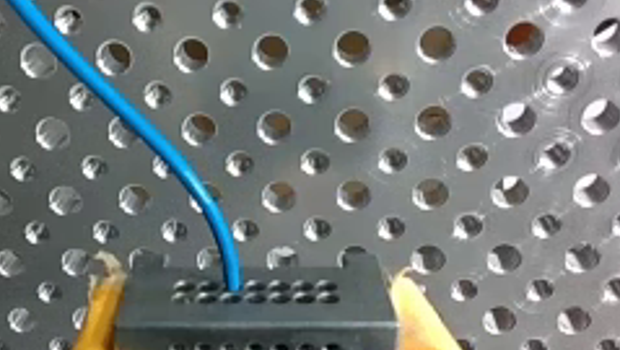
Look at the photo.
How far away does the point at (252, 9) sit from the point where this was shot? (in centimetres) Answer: 19.2 cm
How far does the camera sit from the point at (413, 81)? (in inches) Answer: 7.8 in
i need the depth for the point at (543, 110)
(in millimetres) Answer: 202 mm
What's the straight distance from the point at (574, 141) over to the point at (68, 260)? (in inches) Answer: 5.6 in
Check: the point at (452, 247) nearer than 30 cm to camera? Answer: yes
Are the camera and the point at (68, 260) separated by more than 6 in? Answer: yes
